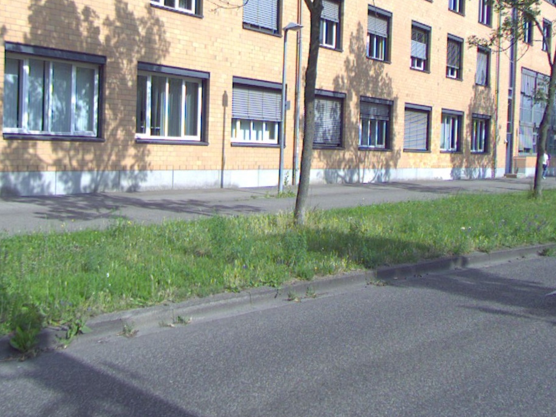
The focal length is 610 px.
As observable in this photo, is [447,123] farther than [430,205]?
Yes

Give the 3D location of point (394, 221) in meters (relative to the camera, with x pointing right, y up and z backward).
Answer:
(2.15, -0.21, -12.01)

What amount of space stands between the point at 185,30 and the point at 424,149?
1540 cm

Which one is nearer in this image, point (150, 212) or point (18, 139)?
point (150, 212)

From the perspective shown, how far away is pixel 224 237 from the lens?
8506 mm

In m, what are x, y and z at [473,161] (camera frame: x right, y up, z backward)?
(9.90, 2.38, -33.16)

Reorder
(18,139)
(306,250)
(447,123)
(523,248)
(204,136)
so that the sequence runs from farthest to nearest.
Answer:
(447,123)
(204,136)
(18,139)
(523,248)
(306,250)

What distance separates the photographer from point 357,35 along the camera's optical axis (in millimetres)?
23583

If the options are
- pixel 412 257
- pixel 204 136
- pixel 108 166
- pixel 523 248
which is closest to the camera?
pixel 412 257

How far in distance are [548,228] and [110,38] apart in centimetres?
1037

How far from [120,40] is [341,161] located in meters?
10.9

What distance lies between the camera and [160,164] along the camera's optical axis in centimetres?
1623

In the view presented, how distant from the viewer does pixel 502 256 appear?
10000 millimetres

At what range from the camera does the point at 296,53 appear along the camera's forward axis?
20.5 meters

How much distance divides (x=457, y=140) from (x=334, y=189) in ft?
51.2

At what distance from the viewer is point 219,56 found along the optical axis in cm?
1772

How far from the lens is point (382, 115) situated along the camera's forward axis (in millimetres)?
25950

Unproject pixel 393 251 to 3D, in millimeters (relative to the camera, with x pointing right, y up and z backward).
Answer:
(1543, -546, -8728)

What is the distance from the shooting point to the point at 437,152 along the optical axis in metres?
29.8

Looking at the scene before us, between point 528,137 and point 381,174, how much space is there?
1801cm

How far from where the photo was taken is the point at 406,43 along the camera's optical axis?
26.7m

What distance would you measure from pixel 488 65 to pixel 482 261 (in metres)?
27.8

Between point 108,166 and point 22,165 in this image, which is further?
point 108,166
